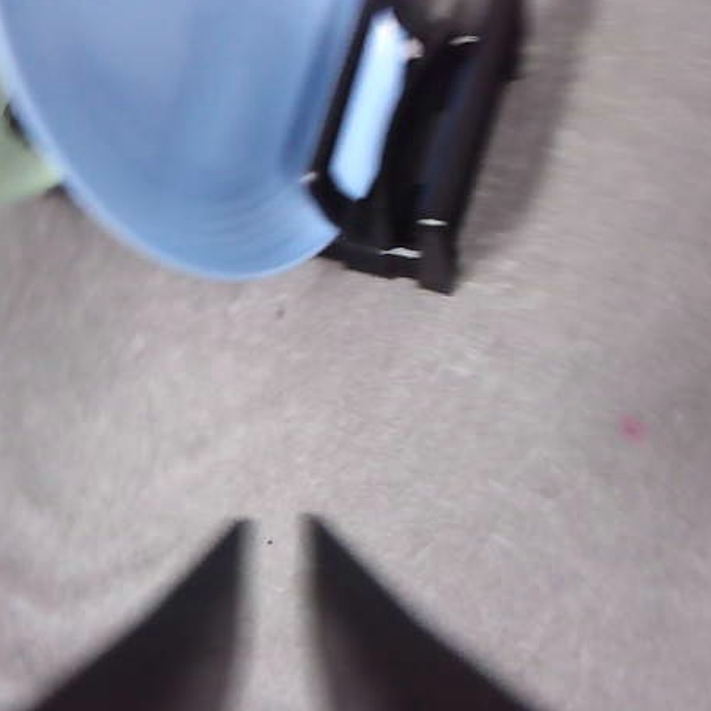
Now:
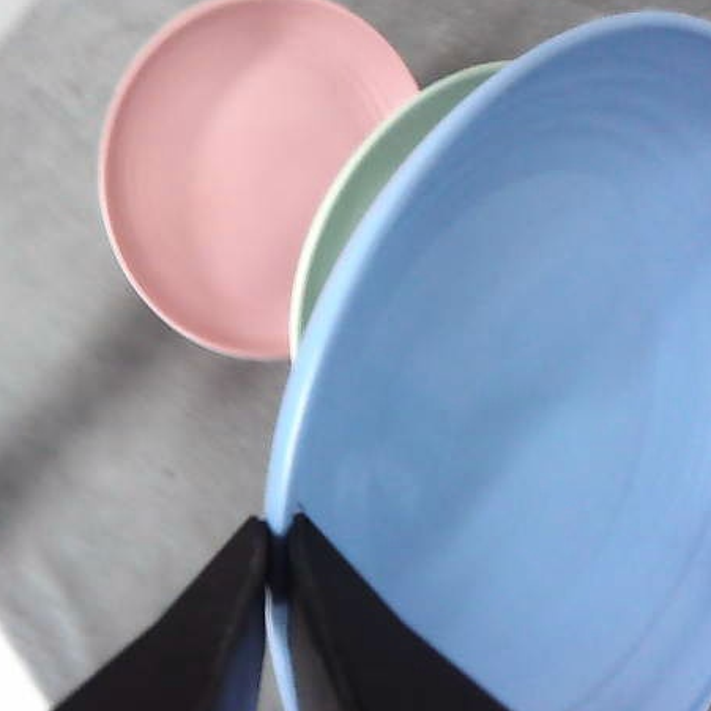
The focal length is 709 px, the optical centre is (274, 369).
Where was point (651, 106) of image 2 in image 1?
out of view
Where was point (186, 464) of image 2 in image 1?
out of view
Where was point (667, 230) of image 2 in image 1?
out of view
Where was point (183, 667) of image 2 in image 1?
on the gripper
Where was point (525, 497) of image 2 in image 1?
out of view
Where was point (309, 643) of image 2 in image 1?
on the gripper
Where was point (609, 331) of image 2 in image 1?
out of view
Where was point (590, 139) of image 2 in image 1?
out of view
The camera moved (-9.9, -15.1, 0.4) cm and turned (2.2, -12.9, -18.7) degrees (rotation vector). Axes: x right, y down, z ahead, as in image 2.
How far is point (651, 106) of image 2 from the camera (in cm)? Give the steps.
In image 1: out of view, so can't triangulate
Depth: about 15.4 cm
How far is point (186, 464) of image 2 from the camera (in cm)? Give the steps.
In image 1: out of view, so can't triangulate
Depth: about 46.9 cm
